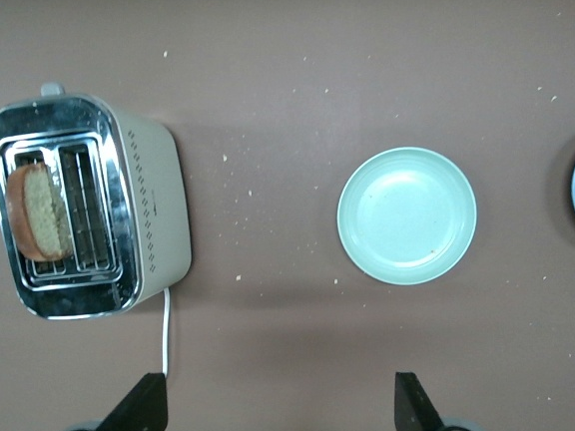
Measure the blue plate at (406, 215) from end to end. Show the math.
Actual span: about 19.8 cm
Edges: (337, 216), (475, 216)
Span in pixels = 475 - 337 = 138 px
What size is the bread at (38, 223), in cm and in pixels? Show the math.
Actual span: about 9.9 cm
Edges: (26, 166), (47, 260)
Span in pixels = sqrt((47 - 26)^2 + (260 - 166)^2) = 96 px
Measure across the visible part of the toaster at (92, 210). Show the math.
Actual span: about 24.1 cm
Edges: (71, 94), (111, 313)
Span in pixels = sqrt((111 - 71)^2 + (313 - 94)^2) = 223 px
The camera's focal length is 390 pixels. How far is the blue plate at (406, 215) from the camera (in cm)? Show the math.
Distance from the camera = focal length * actual span / span in pixels = 390 * 19.8 / 138 = 56.0 cm
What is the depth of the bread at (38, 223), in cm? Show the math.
Distance from the camera = focal length * actual span / span in pixels = 390 * 9.9 / 96 = 40.2 cm
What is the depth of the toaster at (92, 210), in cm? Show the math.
Distance from the camera = focal length * actual span / span in pixels = 390 * 24.1 / 223 = 42.1 cm
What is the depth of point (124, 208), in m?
0.419
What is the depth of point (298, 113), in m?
0.571
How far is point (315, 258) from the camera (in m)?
0.593
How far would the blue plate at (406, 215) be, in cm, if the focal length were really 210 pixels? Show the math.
Distance from the camera = focal length * actual span / span in pixels = 210 * 19.8 / 138 = 30.1 cm
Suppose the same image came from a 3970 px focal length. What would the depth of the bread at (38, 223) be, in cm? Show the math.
Distance from the camera = focal length * actual span / span in pixels = 3970 * 9.9 / 96 = 409.4 cm
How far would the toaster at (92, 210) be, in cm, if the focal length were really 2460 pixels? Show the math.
Distance from the camera = focal length * actual span / span in pixels = 2460 * 24.1 / 223 = 265.9 cm
